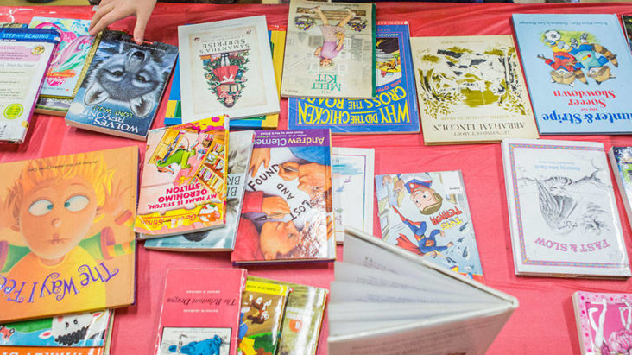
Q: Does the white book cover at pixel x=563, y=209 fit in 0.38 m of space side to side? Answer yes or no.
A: Yes
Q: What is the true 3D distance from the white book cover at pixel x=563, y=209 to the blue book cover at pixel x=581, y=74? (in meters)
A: Close to 0.271 m.
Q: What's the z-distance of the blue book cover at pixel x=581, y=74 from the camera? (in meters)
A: That's 1.112 m.
